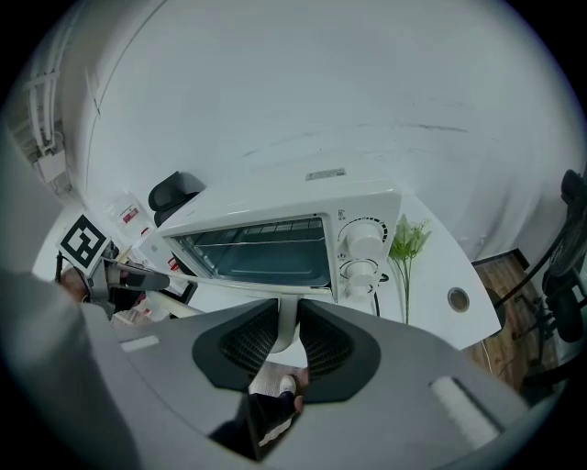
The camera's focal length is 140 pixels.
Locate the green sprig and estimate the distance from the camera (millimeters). (408, 242), 272 mm
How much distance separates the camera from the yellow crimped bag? I can't spot any yellow crimped bag.
